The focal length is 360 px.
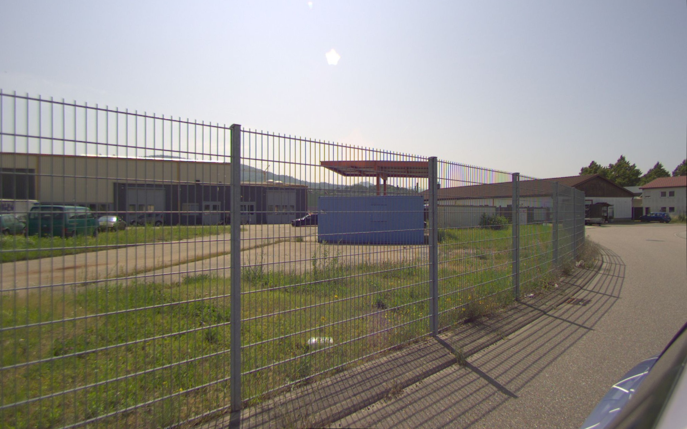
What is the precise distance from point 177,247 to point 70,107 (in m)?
16.8

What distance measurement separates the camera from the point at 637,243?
16632mm

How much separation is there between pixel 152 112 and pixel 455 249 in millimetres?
14261

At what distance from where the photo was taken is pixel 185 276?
9657mm

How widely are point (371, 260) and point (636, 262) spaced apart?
7.75 metres

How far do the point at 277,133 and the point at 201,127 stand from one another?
0.60m

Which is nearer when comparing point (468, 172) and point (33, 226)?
point (468, 172)

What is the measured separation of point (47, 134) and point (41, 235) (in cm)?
1982

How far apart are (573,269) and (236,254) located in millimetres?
11559

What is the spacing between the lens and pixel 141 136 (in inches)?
88.5

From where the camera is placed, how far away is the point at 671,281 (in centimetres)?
757

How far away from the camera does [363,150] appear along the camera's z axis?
358cm

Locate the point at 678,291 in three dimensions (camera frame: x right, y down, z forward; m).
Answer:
(6.41, 1.48, 6.70)

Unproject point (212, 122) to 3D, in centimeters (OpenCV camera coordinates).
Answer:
(-89, -60, 251)

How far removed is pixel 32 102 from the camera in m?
1.88

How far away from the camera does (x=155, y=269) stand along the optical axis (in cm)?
1100

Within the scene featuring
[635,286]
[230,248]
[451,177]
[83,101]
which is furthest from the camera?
[230,248]

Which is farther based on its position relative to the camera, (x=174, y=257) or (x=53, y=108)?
(x=174, y=257)

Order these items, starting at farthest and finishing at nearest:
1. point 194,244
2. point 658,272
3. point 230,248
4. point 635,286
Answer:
1. point 194,244
2. point 230,248
3. point 658,272
4. point 635,286

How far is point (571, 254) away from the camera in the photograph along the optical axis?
8546mm

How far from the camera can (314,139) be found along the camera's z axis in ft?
10.3

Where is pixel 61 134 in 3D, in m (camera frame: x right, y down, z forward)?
(-1.57, -0.41, 2.00)

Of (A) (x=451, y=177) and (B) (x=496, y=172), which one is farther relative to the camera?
(B) (x=496, y=172)
